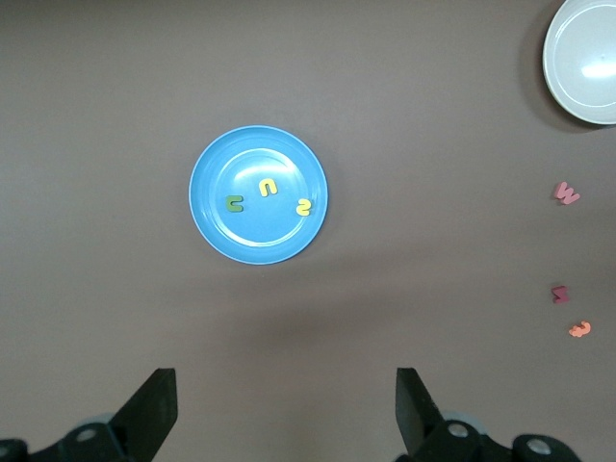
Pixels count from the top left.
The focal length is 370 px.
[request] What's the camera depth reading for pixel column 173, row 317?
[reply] 57.4 centimeters.
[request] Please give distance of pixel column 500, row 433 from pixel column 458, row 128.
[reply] 49.8 centimeters.
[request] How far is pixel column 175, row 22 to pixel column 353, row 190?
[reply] 34.6 centimeters.
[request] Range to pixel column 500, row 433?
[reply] 61.0 centimeters.
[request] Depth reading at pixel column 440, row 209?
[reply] 56.2 centimeters.
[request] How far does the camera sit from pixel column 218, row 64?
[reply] 52.9 centimeters.
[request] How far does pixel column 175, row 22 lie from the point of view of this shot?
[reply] 52.1 centimeters.
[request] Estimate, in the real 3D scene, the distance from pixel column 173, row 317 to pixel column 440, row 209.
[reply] 43.9 centimeters.
